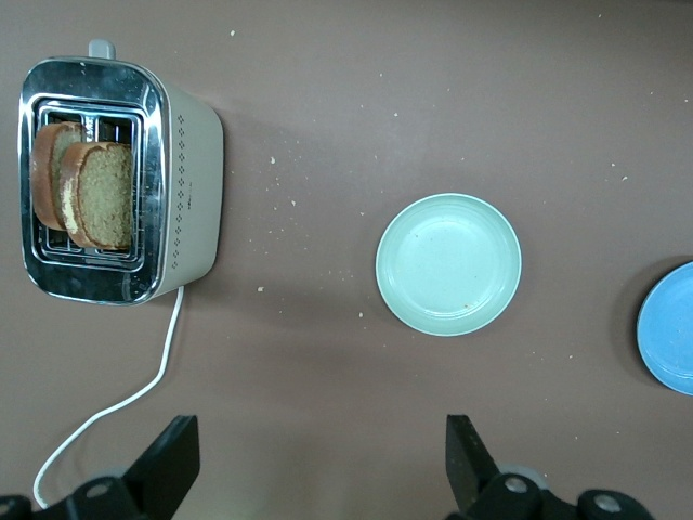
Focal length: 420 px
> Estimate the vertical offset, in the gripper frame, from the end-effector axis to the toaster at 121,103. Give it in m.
On the wrist cam picture, the toaster is away from where the fingers aim, vertically, by 0.198 m up.
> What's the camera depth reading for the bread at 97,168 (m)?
The bread at 97,168 is at a depth of 0.395 m.
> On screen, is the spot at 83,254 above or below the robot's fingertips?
In the 2D image, the spot at 83,254 is above the robot's fingertips.
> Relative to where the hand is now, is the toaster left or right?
With the gripper as reference, the toaster sits to the left.
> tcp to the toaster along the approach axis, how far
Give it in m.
Depth-wise, along the approach, the toaster lies in front of the fingers by 0.261 m.
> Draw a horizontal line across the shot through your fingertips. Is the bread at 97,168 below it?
No.
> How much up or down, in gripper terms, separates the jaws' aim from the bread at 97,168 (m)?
Measured in the wrist cam image, the bread at 97,168's vertical distance from the end effector's aim line is 0.133 m up.
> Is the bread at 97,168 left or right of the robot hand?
With the gripper as reference, the bread at 97,168 sits to the left.
